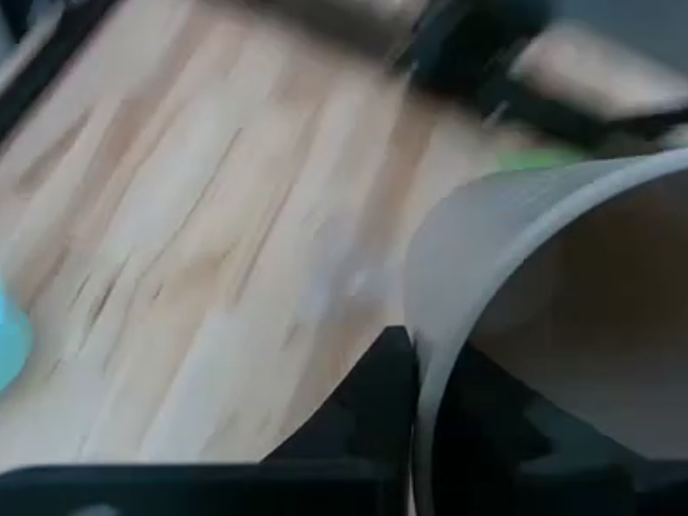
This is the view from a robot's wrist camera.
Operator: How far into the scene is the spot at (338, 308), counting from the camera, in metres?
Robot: 0.510 metres
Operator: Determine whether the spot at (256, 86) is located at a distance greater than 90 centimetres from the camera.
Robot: no
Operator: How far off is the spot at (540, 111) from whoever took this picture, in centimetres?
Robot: 62.8 centimetres
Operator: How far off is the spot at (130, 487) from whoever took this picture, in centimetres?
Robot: 3.6 centimetres
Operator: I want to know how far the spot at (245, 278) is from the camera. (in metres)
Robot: 0.503 metres
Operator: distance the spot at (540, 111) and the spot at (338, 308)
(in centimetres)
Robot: 33.0 centimetres
